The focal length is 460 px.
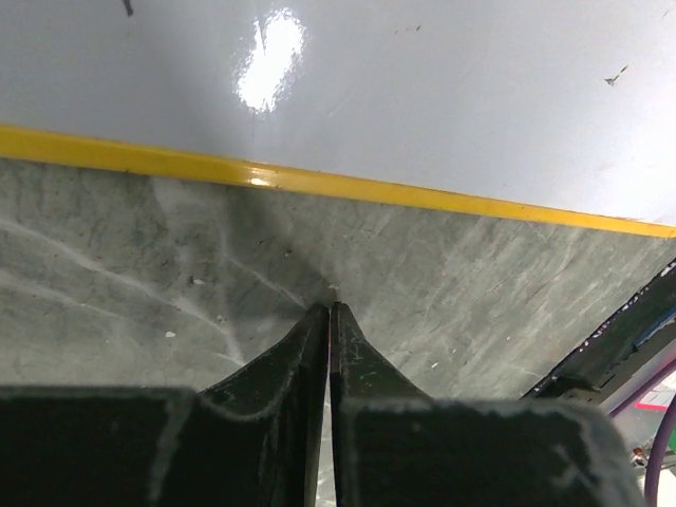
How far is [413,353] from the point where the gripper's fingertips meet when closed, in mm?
63

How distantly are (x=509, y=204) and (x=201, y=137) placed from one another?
105 millimetres

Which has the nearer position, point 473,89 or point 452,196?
point 473,89

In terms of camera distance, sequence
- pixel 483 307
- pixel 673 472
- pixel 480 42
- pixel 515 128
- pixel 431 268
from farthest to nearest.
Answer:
pixel 673 472 → pixel 483 307 → pixel 431 268 → pixel 515 128 → pixel 480 42

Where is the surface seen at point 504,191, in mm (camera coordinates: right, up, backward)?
(55, 20, -149)

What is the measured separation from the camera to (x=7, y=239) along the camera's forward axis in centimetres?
9.4

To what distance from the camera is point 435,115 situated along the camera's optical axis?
11.9 cm

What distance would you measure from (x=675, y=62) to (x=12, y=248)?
7.62 inches

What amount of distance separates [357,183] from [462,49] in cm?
4.1

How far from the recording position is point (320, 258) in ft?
0.45

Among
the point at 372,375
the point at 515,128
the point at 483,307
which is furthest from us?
the point at 483,307

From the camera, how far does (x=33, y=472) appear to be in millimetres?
31

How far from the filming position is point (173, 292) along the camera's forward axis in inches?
4.77

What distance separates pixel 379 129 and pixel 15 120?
2.99 inches

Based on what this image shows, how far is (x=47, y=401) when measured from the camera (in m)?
0.03

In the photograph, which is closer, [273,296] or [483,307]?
[273,296]

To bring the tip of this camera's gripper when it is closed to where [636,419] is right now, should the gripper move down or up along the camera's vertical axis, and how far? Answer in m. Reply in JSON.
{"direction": "down", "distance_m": 0.157}

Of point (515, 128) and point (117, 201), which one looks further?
point (515, 128)

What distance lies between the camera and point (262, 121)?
0.331ft

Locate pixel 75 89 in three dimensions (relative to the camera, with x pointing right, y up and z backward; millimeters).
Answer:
(-47, 30, -83)

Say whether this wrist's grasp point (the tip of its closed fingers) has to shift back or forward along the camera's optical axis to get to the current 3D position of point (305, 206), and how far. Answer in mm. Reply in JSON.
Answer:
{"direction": "back", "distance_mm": 28}

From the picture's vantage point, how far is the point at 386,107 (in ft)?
0.36

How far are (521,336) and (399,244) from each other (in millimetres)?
122

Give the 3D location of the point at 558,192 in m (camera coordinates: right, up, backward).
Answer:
(0.079, 0.022, -0.162)

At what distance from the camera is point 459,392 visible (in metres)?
0.24

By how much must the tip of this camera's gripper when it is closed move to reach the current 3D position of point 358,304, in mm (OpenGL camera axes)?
(10, 1, -8)

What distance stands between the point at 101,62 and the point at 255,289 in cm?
7.0
